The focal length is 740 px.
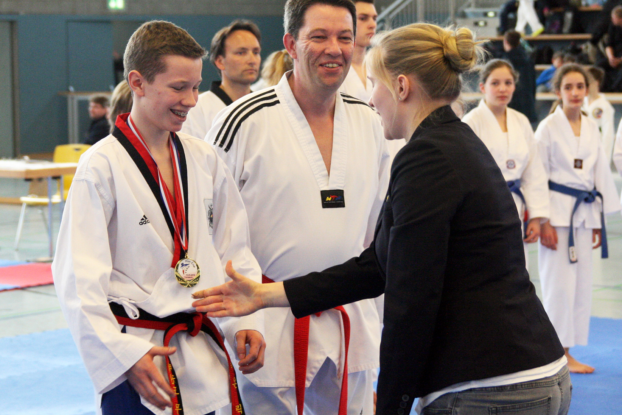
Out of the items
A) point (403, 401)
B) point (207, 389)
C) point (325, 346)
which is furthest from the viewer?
point (325, 346)

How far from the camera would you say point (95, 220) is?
1.69 meters

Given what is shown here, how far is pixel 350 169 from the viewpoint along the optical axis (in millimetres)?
2319

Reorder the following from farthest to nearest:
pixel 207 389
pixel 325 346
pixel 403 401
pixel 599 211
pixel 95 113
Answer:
pixel 95 113
pixel 599 211
pixel 325 346
pixel 207 389
pixel 403 401

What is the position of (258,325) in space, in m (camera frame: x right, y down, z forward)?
(-0.14, 0.31, 1.93)

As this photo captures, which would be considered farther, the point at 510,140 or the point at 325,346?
the point at 510,140

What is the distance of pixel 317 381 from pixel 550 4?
13.4 m

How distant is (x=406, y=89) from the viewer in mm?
1605

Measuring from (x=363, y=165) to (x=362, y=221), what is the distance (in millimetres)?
178

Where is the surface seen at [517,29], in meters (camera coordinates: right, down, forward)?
(3.90, -3.37, 14.10)

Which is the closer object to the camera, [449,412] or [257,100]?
[449,412]

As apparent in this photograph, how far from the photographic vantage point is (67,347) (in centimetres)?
466

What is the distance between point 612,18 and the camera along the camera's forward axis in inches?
475

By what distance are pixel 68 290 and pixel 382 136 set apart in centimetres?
122

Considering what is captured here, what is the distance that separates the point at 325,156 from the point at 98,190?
0.83 meters

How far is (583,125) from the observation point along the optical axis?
4426 mm

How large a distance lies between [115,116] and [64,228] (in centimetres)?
166

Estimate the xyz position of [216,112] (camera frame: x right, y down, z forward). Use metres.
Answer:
(-0.50, -0.50, 3.93)

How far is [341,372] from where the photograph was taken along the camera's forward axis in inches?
88.8

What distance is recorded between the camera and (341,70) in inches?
90.0

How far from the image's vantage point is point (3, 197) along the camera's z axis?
11.1 meters

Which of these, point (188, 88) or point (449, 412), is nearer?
point (449, 412)

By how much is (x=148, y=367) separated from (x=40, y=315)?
402cm
